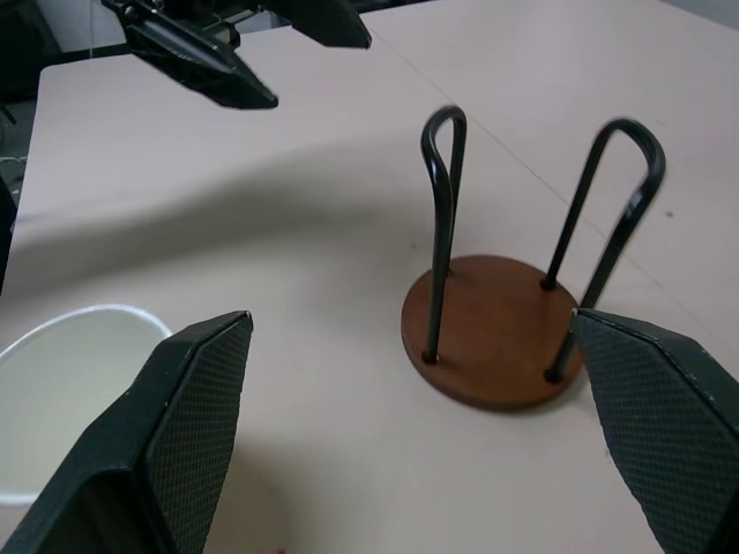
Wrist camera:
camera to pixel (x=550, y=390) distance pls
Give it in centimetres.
23.0 cm
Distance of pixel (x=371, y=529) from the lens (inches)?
7.6 in
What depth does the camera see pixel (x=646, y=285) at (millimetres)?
277 mm
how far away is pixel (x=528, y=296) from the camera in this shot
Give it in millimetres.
270 mm
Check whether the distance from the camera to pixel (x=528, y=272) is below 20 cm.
nope
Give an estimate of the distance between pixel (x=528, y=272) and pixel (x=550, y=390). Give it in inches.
3.2 in
